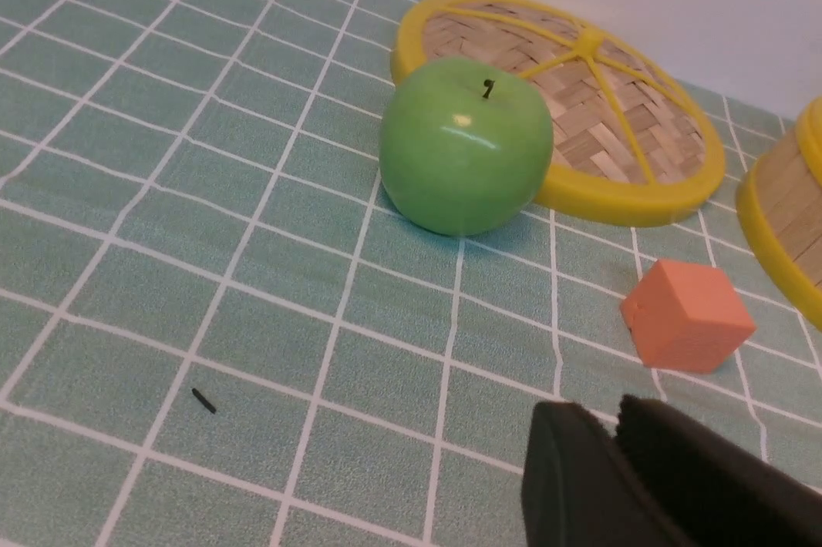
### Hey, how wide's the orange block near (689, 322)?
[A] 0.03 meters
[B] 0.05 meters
[B]

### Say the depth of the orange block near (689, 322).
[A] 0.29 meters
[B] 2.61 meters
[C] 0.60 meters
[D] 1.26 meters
[A]

